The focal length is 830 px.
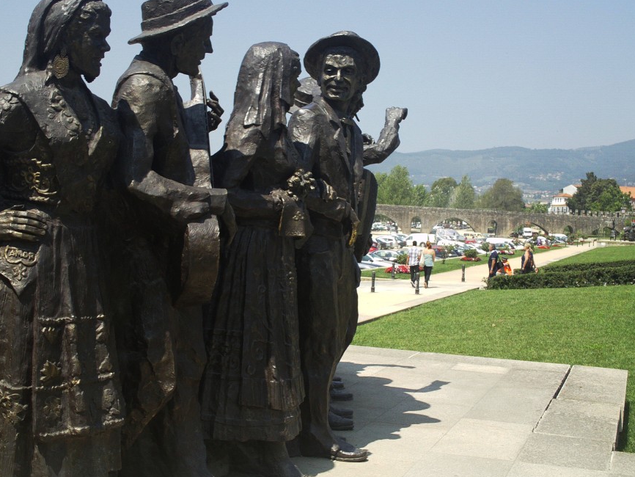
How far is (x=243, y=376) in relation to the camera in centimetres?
463

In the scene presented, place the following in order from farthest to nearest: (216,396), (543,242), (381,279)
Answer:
(543,242), (381,279), (216,396)

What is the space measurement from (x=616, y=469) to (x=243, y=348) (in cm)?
251

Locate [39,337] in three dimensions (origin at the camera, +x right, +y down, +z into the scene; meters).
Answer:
(-1.20, 0.43, 3.57)

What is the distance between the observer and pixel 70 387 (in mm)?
3619

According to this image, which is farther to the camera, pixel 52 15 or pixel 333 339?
pixel 333 339

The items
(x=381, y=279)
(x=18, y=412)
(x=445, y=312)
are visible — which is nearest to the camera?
(x=18, y=412)

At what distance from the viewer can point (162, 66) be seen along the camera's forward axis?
14.4 feet

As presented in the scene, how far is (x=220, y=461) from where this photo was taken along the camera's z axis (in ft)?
15.6

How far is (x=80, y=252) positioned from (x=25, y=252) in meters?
0.25

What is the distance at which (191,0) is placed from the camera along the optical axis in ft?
14.2

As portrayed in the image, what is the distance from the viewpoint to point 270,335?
4696mm

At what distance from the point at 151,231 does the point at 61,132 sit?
773mm

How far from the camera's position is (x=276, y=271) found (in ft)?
15.7

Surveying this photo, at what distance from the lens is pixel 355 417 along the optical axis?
6489 mm

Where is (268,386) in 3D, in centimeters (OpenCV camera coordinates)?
(-28, 82, 464)

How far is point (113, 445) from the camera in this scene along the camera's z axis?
3784mm

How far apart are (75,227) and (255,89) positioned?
1502 mm

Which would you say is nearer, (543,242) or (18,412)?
(18,412)

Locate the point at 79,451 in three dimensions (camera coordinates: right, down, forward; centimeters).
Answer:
(-105, 94, 365)

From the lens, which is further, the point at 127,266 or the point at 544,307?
the point at 544,307

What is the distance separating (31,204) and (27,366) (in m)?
0.72

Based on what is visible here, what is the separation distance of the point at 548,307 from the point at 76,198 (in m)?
13.7
